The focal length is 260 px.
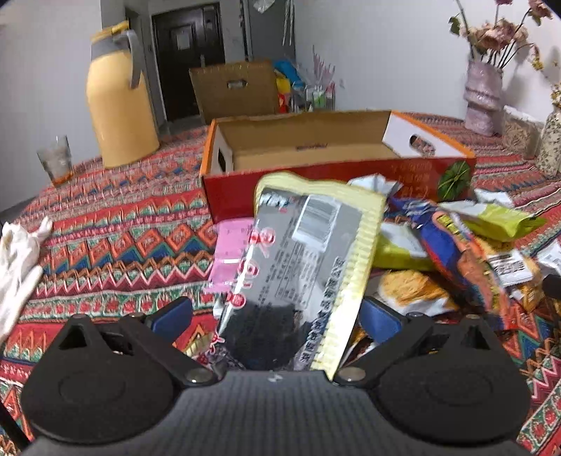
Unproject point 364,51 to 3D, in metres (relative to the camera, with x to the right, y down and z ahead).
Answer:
(0.561, -1.165, 1.308)

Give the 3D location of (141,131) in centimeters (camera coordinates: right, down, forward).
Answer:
(-28.6, -21.7, 46.9)

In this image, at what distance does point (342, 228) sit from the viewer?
0.161 m

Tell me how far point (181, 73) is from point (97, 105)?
4.462 m

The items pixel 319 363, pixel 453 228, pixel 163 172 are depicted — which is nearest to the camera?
pixel 319 363

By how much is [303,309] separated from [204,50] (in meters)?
4.941

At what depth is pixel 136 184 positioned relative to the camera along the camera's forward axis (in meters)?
0.391

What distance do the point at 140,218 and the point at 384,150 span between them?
41.7 cm

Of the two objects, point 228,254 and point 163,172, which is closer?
point 228,254

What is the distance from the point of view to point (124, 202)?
1.134 ft

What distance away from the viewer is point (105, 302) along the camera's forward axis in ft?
0.645

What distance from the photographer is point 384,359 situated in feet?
0.215

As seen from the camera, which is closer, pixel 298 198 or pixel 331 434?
pixel 331 434

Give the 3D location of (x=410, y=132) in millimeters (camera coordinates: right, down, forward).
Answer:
(225, -172, 375)

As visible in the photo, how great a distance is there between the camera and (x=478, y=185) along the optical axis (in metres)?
0.331

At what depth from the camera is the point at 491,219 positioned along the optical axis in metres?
0.173

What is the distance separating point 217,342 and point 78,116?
300.9cm

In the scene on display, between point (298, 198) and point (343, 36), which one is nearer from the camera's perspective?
point (298, 198)

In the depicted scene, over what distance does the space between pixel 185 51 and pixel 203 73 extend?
3804 millimetres

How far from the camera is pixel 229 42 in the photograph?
3623mm

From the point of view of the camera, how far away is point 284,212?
163mm

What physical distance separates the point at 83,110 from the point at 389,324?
3.033 m

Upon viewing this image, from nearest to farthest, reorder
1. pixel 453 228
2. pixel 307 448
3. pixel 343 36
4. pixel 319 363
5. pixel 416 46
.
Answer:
1. pixel 307 448
2. pixel 319 363
3. pixel 453 228
4. pixel 416 46
5. pixel 343 36
